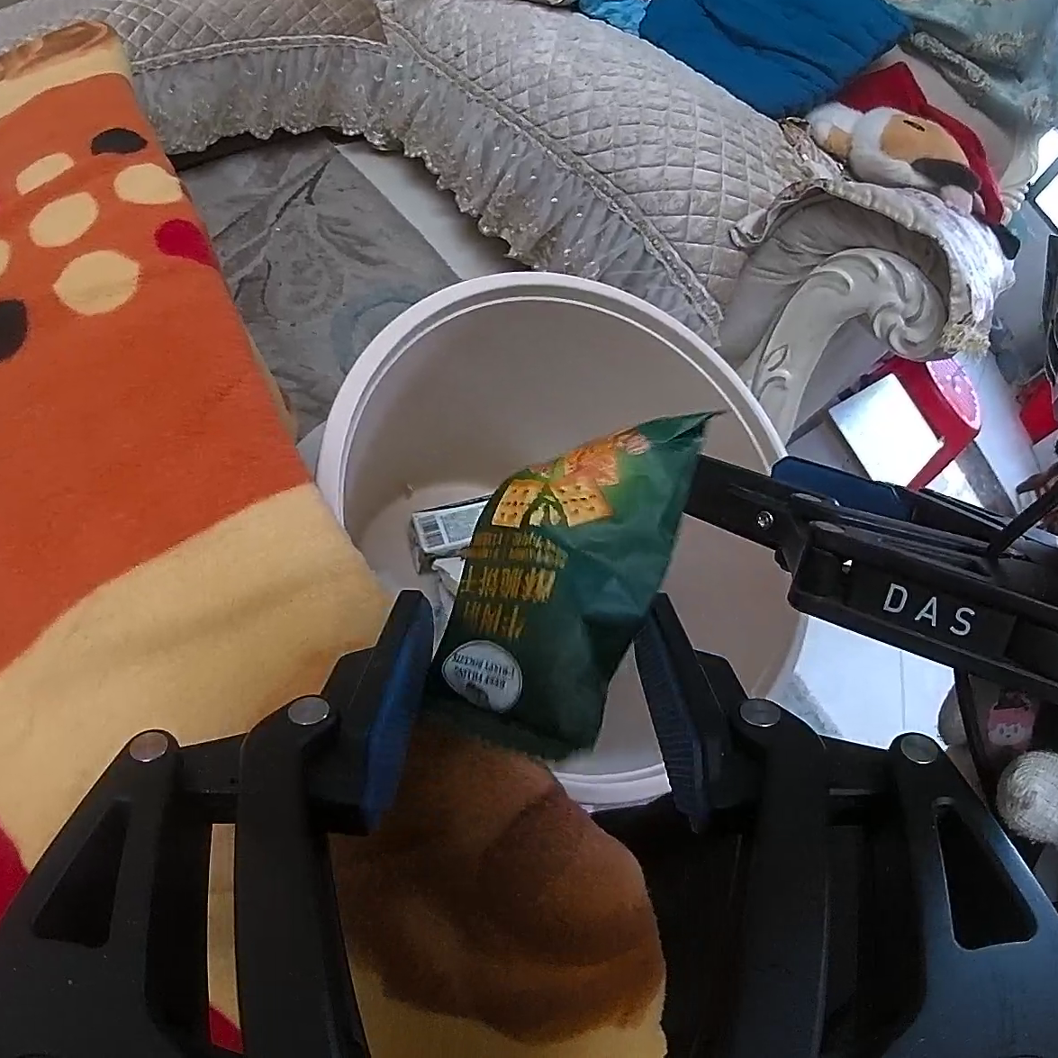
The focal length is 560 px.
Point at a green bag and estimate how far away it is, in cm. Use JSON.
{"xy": [566, 560], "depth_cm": 10.1}
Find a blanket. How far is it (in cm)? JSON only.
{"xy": [81, 539], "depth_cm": 10.5}
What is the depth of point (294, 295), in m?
0.762
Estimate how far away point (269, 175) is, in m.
0.862
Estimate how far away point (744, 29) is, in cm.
68.8
